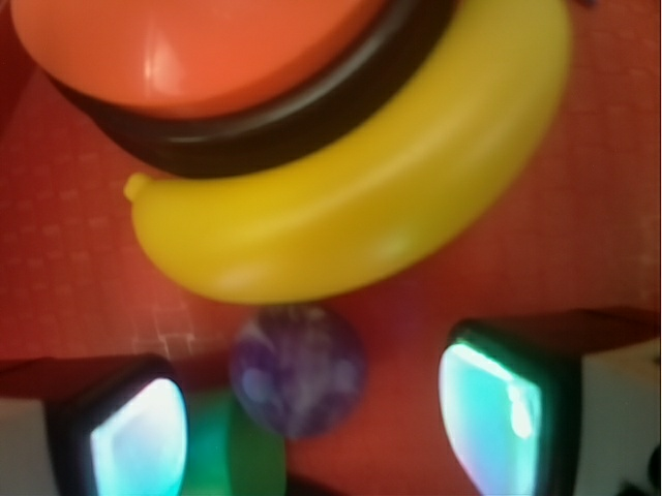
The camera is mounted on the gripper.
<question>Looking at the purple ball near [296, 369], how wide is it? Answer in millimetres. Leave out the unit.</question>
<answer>25</answer>
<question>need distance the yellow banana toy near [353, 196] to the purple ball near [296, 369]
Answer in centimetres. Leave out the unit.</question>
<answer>3.0</answer>
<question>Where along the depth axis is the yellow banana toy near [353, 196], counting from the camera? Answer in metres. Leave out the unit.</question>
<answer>0.053</answer>
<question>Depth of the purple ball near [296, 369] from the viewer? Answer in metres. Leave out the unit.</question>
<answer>0.058</answer>
